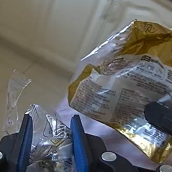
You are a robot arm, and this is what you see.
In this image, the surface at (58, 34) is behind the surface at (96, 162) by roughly 1072 mm.
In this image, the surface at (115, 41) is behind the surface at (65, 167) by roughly 73 mm.
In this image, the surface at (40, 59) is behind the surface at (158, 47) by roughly 1133 mm.
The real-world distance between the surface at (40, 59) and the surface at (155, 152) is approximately 1218 mm.
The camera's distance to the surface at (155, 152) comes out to 183 mm.
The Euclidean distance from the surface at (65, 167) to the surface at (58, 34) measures 1121 mm.
